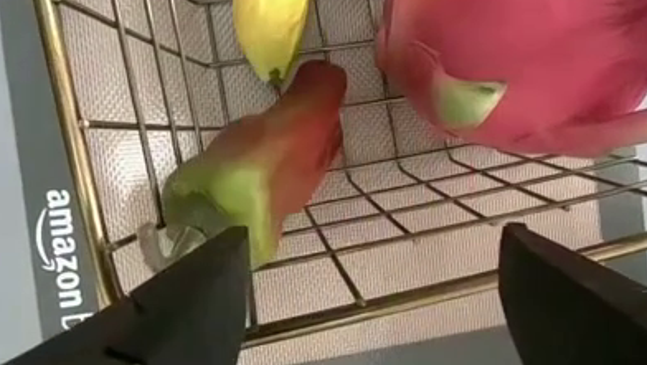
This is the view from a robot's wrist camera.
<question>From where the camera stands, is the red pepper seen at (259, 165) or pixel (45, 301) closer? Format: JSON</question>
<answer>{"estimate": "red pepper seen at (259, 165)"}</answer>
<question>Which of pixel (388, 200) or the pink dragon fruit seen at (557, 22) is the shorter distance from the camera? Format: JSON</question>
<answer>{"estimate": "pink dragon fruit seen at (557, 22)"}</answer>
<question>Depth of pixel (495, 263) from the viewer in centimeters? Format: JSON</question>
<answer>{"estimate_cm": 26.6}</answer>
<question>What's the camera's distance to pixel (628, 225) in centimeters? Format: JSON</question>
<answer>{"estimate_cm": 27.7}</answer>
